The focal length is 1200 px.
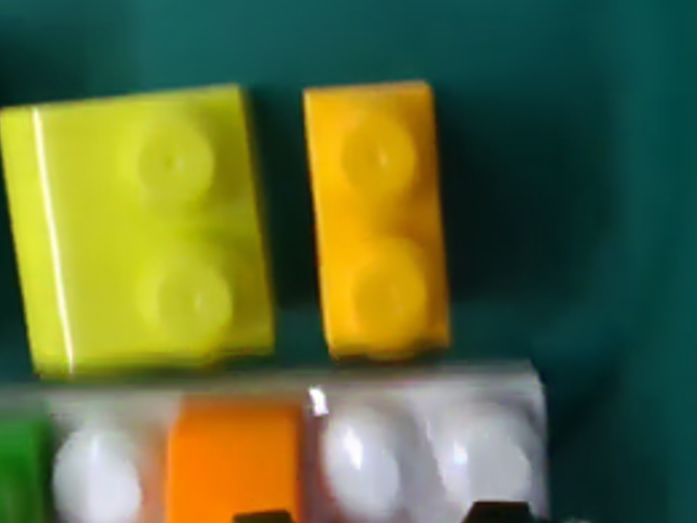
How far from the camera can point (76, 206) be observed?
298 millimetres

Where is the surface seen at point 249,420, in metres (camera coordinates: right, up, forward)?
(-0.024, -0.039, 0.301)

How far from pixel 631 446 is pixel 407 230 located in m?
0.109

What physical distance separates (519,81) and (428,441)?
10.2 cm

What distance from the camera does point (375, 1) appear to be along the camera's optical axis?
32.9 cm

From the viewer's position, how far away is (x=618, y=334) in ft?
1.127

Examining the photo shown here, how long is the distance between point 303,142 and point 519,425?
9.8 centimetres

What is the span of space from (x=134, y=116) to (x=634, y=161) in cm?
13.9

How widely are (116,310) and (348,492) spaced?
0.074 m

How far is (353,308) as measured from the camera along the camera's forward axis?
0.935ft

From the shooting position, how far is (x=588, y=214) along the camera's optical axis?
33.8 centimetres

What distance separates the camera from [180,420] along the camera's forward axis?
0.305m

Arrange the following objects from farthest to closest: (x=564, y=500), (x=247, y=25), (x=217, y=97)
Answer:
1. (x=564, y=500)
2. (x=247, y=25)
3. (x=217, y=97)

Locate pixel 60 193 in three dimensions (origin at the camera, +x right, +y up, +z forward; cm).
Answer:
(-7.1, 1.7, 29.8)

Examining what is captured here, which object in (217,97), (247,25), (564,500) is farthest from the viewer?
(564,500)

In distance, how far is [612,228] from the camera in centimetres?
33.9

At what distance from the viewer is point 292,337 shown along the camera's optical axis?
0.344 meters

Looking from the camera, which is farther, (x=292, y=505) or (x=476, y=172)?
(x=476, y=172)

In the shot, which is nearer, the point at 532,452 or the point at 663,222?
the point at 532,452

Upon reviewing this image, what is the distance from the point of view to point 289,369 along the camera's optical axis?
0.344 metres

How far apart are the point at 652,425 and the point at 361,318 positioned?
11.1 centimetres

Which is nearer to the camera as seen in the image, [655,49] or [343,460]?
[343,460]

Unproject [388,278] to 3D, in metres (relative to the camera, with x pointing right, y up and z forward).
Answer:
(0.009, -0.004, 0.283)
